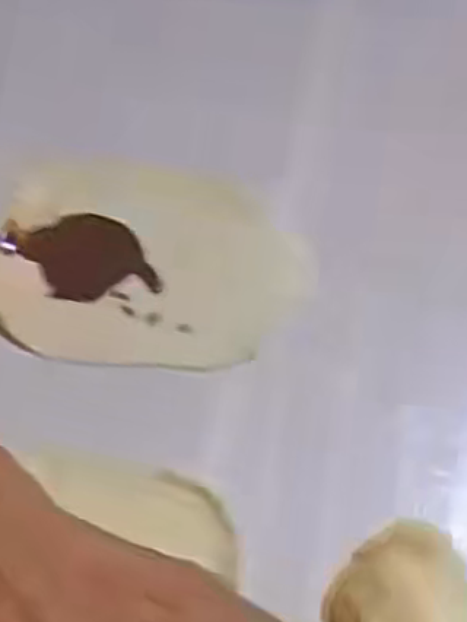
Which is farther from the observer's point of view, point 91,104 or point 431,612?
point 91,104

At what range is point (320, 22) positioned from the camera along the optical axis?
1.802ft

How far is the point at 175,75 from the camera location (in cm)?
59.5

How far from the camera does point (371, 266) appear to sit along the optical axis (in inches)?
17.63

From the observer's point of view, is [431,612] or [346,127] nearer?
[431,612]

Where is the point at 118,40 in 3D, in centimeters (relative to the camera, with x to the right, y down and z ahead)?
(-6.9, -16.3, 57.8)

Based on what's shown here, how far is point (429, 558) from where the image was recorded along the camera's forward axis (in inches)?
14.34

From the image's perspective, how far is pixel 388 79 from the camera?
0.573 meters

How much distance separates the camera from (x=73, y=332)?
1.383 ft

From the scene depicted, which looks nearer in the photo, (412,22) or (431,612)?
(431,612)

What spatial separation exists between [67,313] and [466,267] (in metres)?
0.176

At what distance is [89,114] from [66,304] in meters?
0.234

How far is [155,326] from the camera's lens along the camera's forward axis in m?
0.425

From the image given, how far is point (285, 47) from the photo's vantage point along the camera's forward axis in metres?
0.567

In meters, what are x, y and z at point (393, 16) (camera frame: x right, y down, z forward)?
(0.086, -0.160, 0.537)

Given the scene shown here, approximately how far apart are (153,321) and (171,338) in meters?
0.011

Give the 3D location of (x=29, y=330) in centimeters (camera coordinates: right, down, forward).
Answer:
(-8.9, 0.8, 42.0)

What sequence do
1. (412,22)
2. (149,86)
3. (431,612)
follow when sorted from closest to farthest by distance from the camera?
(431,612), (412,22), (149,86)

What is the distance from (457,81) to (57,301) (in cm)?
27.6

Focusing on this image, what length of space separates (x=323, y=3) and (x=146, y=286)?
21.0 cm

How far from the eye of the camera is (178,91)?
603mm

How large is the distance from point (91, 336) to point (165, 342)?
3.2 centimetres

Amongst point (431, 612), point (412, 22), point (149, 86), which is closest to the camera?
point (431, 612)
